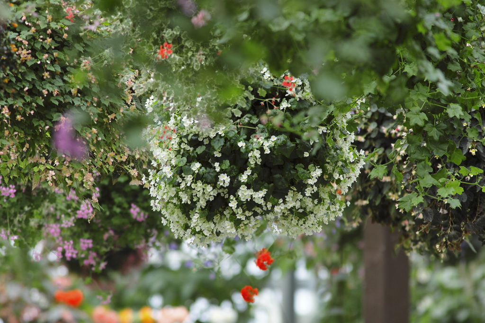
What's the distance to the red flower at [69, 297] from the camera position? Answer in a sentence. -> The camera is 8.2 feet from the red flower at [69, 297].
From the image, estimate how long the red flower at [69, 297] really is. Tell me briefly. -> around 0.4 feet
